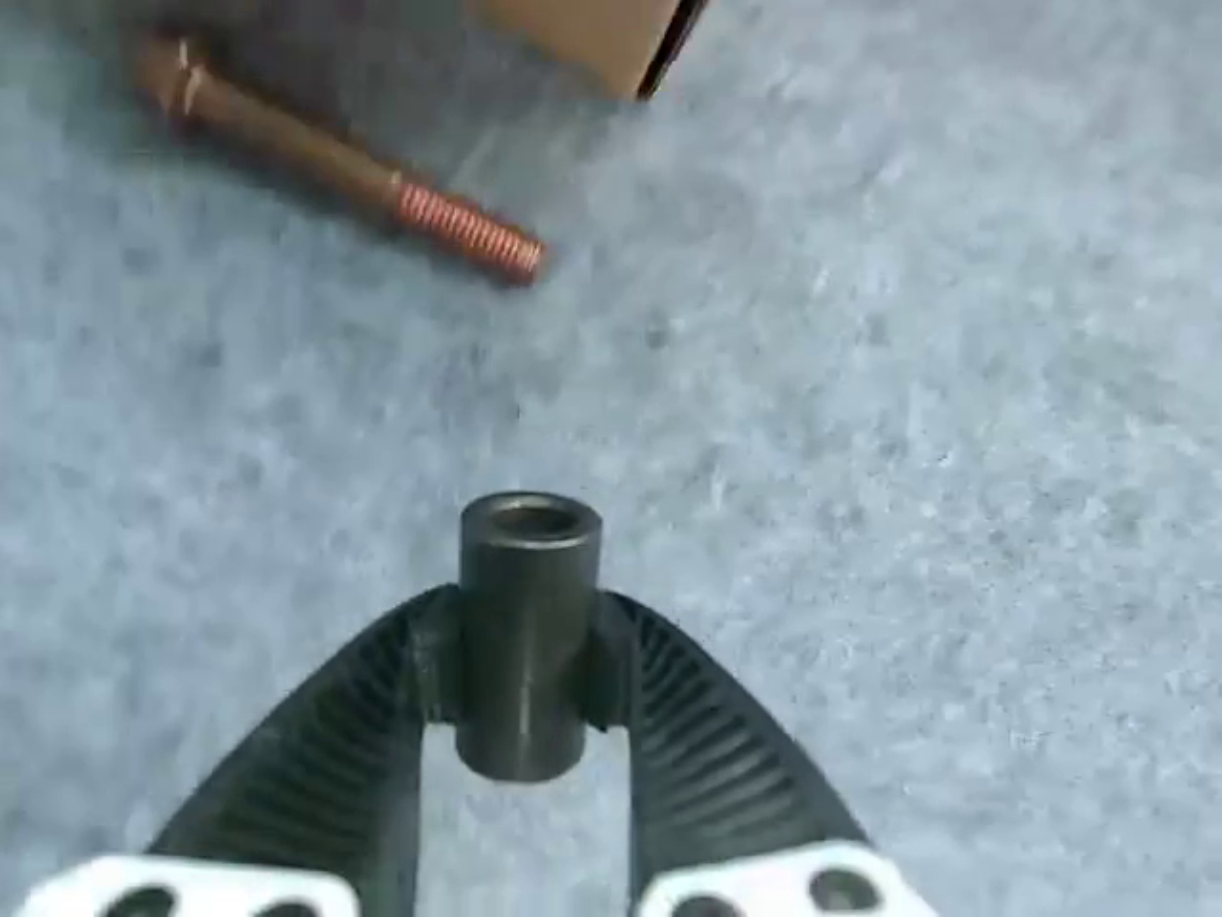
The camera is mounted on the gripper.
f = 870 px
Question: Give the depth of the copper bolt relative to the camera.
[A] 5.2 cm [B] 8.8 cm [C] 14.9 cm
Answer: [C]

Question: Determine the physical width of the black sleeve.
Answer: 1.7 cm

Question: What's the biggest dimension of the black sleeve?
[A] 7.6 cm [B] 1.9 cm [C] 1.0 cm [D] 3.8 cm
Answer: [D]

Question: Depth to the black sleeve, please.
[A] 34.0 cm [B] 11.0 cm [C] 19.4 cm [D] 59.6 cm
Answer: [B]

